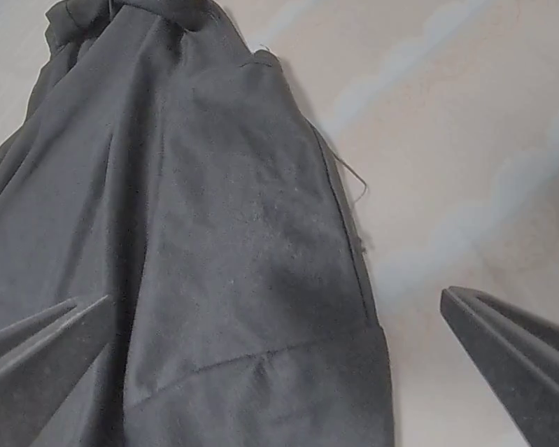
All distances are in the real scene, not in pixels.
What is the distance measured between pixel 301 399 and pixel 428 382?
46 mm

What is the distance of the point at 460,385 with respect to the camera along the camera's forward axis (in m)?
0.12

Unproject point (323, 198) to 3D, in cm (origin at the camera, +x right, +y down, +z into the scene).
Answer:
(1.8, -1.0, 15.1)

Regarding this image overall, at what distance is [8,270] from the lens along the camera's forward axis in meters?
0.28

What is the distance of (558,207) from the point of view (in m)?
0.11

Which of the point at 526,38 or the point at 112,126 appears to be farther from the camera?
the point at 112,126

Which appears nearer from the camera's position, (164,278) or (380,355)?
(380,355)

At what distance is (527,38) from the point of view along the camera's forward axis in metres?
0.12

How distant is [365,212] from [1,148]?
362mm

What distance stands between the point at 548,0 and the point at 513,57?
3.6cm

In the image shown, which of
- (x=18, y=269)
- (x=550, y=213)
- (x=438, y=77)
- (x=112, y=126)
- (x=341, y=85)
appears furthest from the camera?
(x=18, y=269)

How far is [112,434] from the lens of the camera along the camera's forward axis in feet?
0.59

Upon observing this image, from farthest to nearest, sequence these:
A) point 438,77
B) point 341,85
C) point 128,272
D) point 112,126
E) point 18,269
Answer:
point 18,269 > point 112,126 > point 128,272 > point 341,85 > point 438,77

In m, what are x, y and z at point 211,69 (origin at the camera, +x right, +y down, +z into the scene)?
(-0.041, -0.091, 0.202)

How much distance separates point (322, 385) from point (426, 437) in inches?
1.65

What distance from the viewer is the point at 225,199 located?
0.18 metres

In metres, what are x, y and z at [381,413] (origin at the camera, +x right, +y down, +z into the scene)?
(0.034, 0.067, 0.122)

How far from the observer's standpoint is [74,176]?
0.25 m

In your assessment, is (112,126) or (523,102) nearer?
(523,102)

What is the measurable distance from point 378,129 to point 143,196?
0.452 feet

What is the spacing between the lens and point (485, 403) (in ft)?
0.38

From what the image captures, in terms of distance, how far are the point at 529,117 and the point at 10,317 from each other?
0.36 m

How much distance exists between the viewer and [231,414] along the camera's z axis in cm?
15.0
